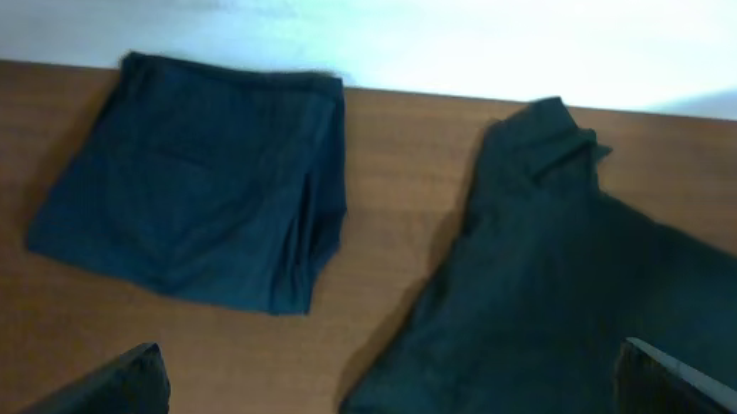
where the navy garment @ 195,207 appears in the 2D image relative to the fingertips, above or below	Above.
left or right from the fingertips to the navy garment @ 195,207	Left.
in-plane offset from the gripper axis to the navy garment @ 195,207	20cm to the left; 13cm down.
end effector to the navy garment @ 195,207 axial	34cm.
